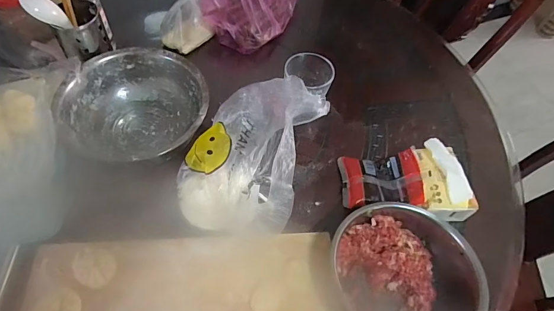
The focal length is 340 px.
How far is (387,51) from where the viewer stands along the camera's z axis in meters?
0.96

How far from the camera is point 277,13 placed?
36.79 inches

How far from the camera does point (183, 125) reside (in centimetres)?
73.0

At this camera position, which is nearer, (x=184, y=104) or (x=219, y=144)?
(x=219, y=144)

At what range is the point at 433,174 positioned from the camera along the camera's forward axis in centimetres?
63.7

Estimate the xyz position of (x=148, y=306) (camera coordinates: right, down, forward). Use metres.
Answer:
(-0.202, 0.237, 0.497)

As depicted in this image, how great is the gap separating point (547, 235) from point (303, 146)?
0.76 meters

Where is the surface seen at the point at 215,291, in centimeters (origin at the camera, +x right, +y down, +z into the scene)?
(-9.9, 21.7, 51.5)

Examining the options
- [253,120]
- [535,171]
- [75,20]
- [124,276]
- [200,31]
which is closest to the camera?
[124,276]

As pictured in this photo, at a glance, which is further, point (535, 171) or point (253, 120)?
point (535, 171)

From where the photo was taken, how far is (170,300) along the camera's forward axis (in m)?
0.51

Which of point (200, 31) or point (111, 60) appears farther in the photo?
point (200, 31)

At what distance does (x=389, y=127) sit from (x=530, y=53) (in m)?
1.73

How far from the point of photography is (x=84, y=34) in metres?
0.68

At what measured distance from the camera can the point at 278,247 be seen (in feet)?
1.84

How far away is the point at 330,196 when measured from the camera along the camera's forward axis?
66.0 cm

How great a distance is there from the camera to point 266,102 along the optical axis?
2.015 feet

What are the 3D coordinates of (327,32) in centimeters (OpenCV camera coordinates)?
(13.7, -34.2, 98.0)

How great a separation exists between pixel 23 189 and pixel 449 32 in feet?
4.22

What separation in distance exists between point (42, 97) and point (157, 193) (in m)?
0.26

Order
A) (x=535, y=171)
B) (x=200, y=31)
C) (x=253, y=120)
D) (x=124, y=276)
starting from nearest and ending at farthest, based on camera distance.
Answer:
(x=124, y=276) < (x=253, y=120) < (x=200, y=31) < (x=535, y=171)

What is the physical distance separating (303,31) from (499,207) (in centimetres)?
63.5

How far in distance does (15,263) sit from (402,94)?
89.2cm
